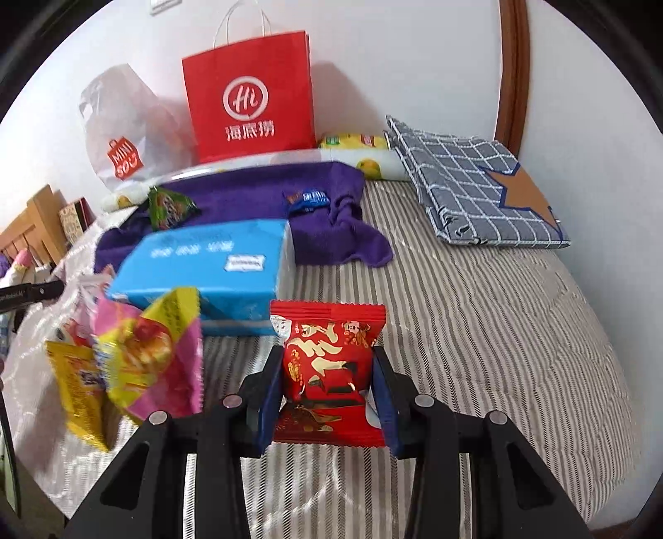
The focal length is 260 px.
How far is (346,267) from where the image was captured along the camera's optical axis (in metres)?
0.250

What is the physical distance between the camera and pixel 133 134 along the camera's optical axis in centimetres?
31.6

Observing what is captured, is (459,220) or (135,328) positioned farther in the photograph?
(459,220)

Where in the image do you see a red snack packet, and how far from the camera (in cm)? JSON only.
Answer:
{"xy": [327, 360], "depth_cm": 9.8}

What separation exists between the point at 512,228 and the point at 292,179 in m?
0.333

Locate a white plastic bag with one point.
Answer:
[124, 133]

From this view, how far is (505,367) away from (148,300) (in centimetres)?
28.5

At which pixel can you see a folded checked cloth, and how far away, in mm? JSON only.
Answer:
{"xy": [476, 187], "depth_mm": 323}

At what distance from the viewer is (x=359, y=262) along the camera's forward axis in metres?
0.255

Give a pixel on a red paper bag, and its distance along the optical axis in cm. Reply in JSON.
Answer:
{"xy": [249, 103], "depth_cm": 34.5}

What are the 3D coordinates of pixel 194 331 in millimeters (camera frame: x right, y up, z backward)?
(-85, -28, -147)

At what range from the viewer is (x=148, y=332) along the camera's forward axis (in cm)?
12.4

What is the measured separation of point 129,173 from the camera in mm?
376

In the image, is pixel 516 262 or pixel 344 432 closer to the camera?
pixel 344 432

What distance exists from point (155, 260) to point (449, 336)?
25.1 centimetres

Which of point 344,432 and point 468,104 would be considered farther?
point 468,104

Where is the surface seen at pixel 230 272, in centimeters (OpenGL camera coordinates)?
(-6.4, 1.1, -16.3)

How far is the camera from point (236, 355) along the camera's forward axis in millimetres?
184

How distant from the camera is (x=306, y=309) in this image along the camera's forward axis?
0.119 m

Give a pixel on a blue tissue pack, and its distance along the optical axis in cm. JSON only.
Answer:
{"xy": [207, 265], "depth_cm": 16.8}

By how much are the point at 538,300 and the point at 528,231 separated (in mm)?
113

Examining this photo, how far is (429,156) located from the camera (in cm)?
32.7
